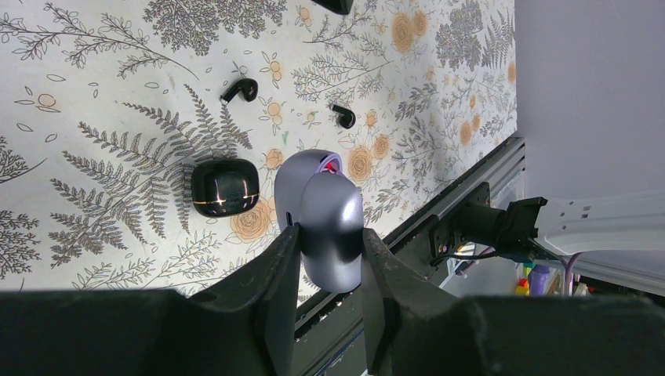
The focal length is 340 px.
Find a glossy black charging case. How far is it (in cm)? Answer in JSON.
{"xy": [225, 178], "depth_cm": 25.2}
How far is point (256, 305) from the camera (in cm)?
6.6
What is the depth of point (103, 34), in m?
0.208
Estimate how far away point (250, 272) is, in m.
0.091
